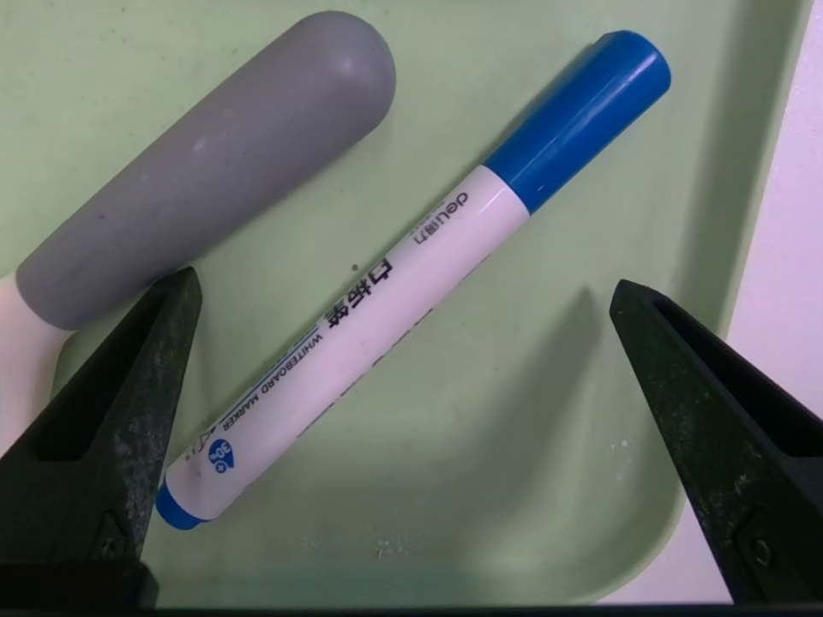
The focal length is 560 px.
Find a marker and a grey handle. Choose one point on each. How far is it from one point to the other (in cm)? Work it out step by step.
Marker: pixel (615, 82), depth ≈ 10.8 cm
Grey handle: pixel (303, 101), depth ≈ 10.1 cm
Difference in the image plane ≈ 6.1 cm
Depth difference = 10.8 - 10.1 = 0.7 cm
Straight-line distance = √(difference in the image plane² + depth difference²) = √(6.1² + 0.7²) = 6.1 cm
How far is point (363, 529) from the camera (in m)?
0.15
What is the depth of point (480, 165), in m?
0.12
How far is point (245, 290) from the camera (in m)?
0.13
